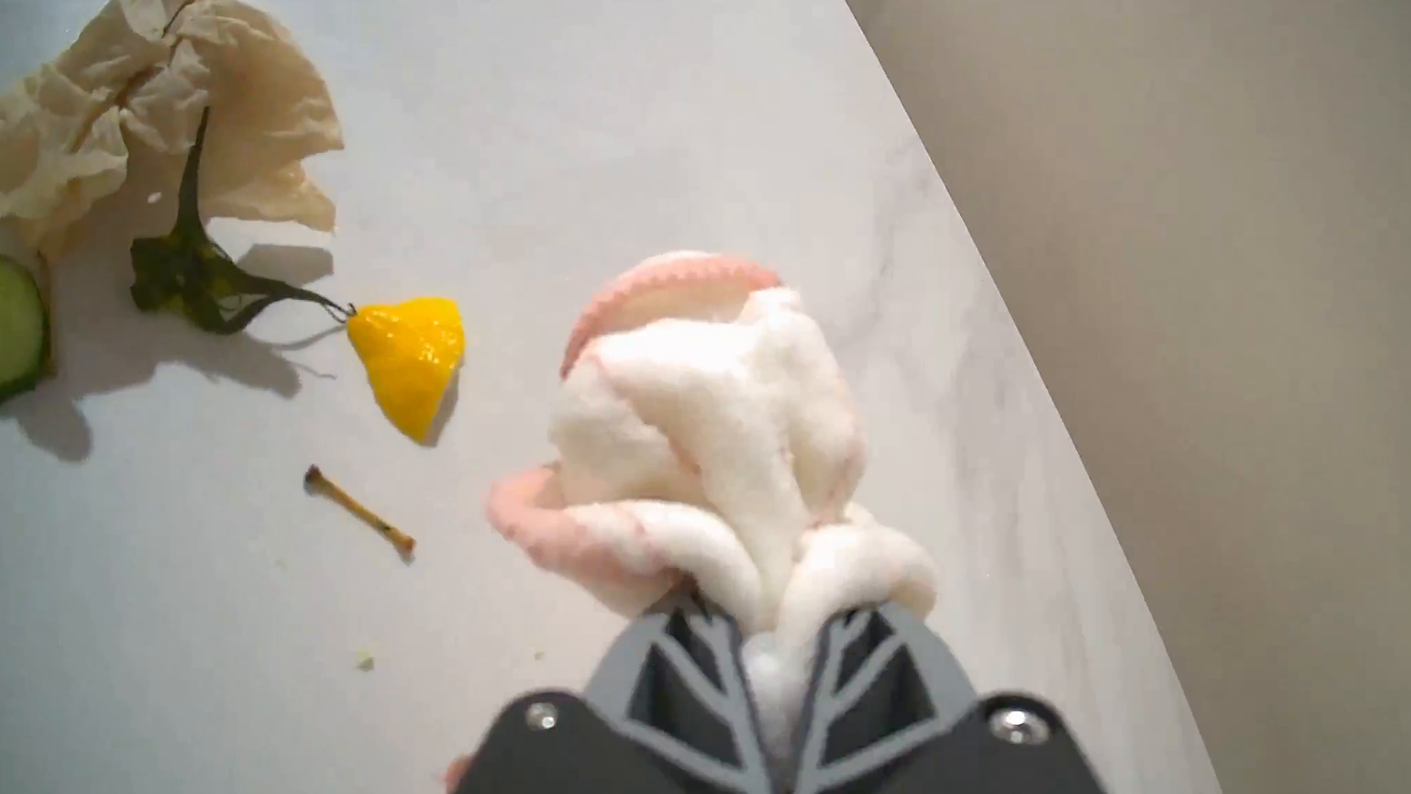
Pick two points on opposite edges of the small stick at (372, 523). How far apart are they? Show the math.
True span: about 2.8 cm
Opposite edges: (306, 474), (413, 553)
Span in pixels = sqrt((413 - 306)^2 + (553 - 474)^2) = 133 px
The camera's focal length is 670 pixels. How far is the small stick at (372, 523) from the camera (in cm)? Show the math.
Distance = focal length * true span / span in pixels = 670 * 2.8 / 133 = 14.1 cm
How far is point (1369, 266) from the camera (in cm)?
65.0
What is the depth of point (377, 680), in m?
0.126
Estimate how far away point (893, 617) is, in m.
0.095
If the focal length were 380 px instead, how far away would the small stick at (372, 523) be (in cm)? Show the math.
Distance = focal length * true span / span in pixels = 380 * 2.8 / 133 = 8.0 cm
